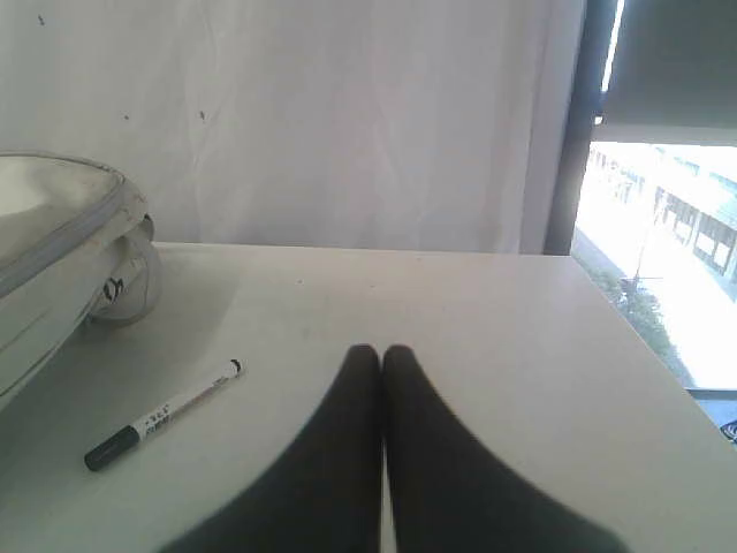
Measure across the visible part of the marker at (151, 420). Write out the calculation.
Physical size ≈ 14.7 cm
Edges: (86, 465), (239, 362)
Size in the image = √((239 - 86)² + (465 - 362)²) = 184 px
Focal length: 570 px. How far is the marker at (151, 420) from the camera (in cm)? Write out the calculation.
Distance from the camera = focal length × physical size / size in the image = 570 × 14.7 / 184 = 45.5 cm
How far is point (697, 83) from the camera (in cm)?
83.7
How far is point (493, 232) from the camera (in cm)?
86.3
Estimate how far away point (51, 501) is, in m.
0.356
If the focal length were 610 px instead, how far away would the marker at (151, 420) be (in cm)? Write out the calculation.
Distance from the camera = focal length × physical size / size in the image = 610 × 14.7 / 184 = 48.7 cm
